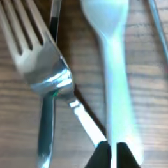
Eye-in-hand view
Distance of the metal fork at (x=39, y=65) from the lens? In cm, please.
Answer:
About 11 centimeters.
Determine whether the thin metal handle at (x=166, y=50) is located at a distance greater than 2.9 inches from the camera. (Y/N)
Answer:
Y
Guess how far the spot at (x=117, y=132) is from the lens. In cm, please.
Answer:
Around 15 centimeters.
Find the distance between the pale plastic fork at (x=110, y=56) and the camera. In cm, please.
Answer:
13 centimeters from the camera.
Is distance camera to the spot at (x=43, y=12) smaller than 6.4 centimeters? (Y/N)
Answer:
N
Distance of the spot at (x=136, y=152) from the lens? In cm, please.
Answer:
Maybe 16 centimeters.
